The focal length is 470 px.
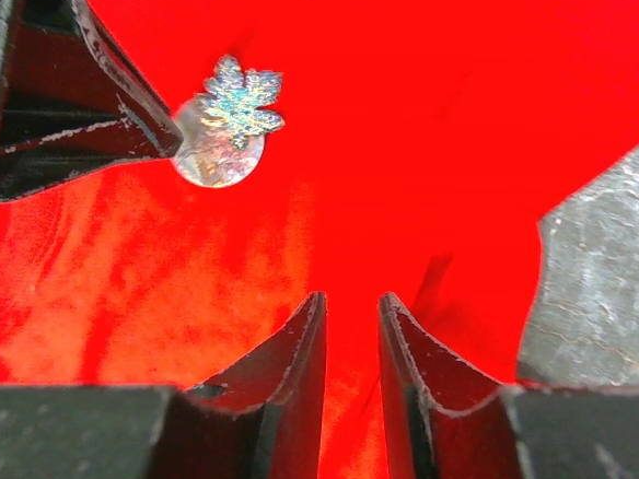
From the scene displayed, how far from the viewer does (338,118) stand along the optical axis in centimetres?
21.2

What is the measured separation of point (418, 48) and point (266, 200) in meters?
0.095

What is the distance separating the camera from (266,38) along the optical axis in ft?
0.736

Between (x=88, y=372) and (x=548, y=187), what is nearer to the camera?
(x=548, y=187)

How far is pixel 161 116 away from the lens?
0.185m

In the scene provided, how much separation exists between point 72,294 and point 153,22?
0.141 meters

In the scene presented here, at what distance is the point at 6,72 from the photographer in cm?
11.8

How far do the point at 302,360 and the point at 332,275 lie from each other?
0.391 ft

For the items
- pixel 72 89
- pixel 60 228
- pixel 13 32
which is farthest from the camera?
pixel 60 228

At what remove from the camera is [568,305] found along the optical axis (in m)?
0.184

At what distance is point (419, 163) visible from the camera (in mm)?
202

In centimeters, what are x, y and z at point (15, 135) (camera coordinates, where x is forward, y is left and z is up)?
(14.6, 8.9, 3.1)

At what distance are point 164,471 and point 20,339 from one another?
10.08 inches

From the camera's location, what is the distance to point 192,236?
229 millimetres

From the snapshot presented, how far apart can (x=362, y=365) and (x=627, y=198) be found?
12.8 cm

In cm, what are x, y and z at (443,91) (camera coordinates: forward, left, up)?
(20.1, -5.4, 6.4)

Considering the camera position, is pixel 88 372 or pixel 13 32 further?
pixel 88 372

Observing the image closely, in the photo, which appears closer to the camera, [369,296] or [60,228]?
[369,296]

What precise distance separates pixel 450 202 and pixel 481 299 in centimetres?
4.3

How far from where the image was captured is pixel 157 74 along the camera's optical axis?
0.240m

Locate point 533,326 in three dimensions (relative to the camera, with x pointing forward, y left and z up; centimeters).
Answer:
(18.8, -8.8, -3.6)

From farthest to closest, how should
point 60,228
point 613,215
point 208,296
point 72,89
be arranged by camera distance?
point 60,228, point 208,296, point 613,215, point 72,89

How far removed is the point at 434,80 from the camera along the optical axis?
0.664 ft
